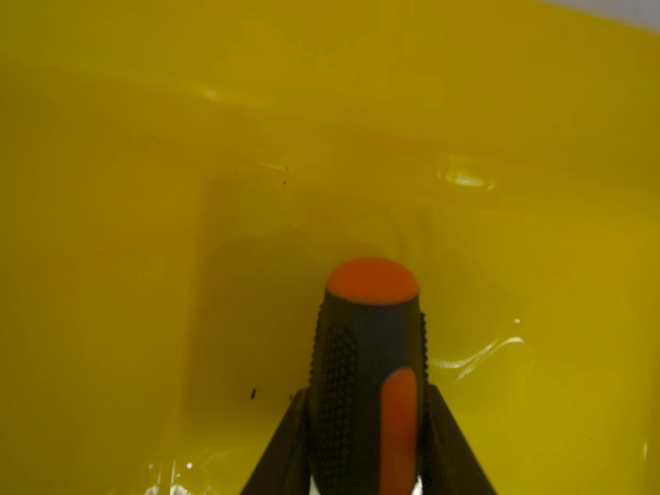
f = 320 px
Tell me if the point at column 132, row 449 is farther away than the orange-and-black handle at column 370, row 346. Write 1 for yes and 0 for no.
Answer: 1
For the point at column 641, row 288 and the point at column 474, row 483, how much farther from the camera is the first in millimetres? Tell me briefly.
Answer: 34mm.
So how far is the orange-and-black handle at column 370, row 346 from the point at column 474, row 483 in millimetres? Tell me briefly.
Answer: Estimated: 31mm.
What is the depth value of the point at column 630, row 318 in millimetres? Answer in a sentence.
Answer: It's roughly 98mm from the lens.
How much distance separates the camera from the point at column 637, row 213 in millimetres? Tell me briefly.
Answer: 92mm.
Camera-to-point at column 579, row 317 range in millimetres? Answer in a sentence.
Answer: I'd say 99mm.
